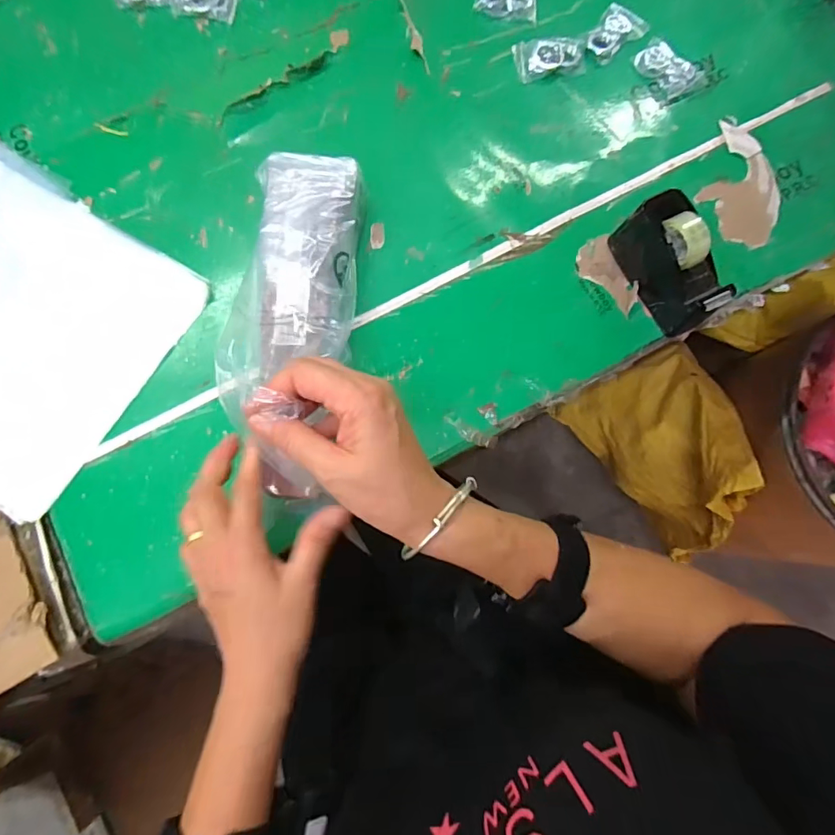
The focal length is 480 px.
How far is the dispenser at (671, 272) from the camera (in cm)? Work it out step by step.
Opposite edges: (637, 208), (709, 317)
True size ≈ 11.6 cm
Apparent size = √((709 - 637)² + (317 - 208)²) = 131 px
Depth = focal length · true size / apparent size = 480 · 11.6 / 131 = 42.5 cm
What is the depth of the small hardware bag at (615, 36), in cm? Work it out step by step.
Opposite edges: (634, 13), (595, 59)
True size ≈ 6.5 cm
Apparent size = √((634 - 595)² + (59 - 13)²) = 60 px
Depth = focal length · true size / apparent size = 480 · 6.5 / 60 = 52.0 cm
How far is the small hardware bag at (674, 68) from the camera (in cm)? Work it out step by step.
Opposite edges: (651, 41), (693, 93)
True size ≈ 7.0 cm
Apparent size = √((693 - 651)² + (93 - 41)²) = 67 px
Depth = focal length · true size / apparent size = 480 · 7.0 / 67 = 50.1 cm
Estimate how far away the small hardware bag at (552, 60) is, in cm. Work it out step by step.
Opposite edges: (514, 64), (583, 47)
True size ≈ 7.5 cm
Apparent size = √((583 - 514)² + (64 - 47)²) = 71 px
Depth = focal length · true size / apparent size = 480 · 7.5 / 71 = 50.7 cm
